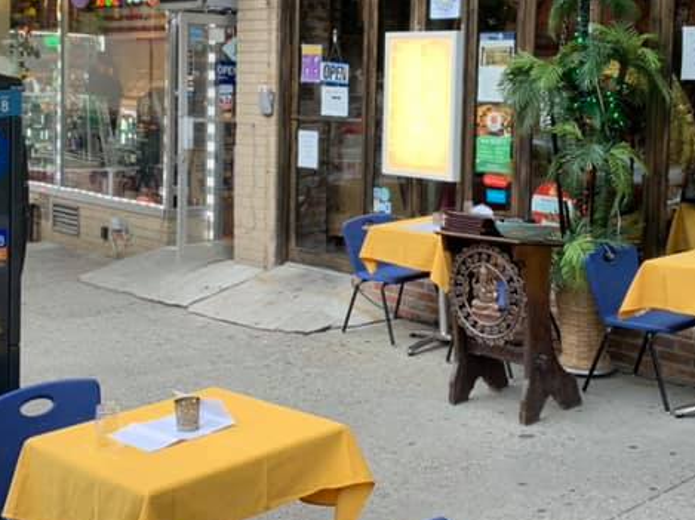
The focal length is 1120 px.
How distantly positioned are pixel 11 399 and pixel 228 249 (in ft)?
22.0

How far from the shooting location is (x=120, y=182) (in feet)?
39.9

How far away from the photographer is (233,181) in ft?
35.3

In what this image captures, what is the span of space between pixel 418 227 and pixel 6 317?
3512 millimetres

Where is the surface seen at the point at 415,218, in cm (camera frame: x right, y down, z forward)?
(52, -32, 846)

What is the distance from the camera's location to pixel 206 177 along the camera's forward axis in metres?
11.0

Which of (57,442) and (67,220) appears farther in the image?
(67,220)

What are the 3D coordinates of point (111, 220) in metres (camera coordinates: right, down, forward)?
(-2.50, -0.44, 12.01)

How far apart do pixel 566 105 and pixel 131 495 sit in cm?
435

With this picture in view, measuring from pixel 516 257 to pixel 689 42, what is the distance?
199 centimetres

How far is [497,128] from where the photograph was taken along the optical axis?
319 inches

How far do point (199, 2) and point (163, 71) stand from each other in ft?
4.50

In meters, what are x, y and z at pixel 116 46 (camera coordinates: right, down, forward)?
(-2.54, -2.34, 12.23)

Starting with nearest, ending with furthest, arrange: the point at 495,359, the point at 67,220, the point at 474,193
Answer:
1. the point at 495,359
2. the point at 474,193
3. the point at 67,220

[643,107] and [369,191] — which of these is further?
[369,191]

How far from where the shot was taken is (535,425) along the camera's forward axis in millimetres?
6151

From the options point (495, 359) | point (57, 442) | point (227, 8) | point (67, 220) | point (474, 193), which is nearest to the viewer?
point (57, 442)

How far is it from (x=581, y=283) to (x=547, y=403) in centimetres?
78

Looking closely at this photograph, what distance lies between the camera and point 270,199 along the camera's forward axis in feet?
32.5

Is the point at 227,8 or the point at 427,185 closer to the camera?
the point at 427,185

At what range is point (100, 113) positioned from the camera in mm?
12558

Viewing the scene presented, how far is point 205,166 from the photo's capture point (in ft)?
35.9

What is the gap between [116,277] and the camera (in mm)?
10538
